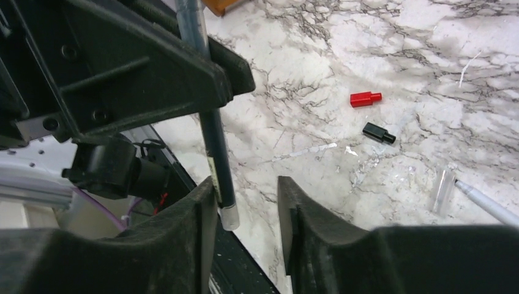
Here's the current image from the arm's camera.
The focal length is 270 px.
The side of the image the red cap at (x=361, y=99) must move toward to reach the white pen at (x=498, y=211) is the right.
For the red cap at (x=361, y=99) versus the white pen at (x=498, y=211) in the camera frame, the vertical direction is up.
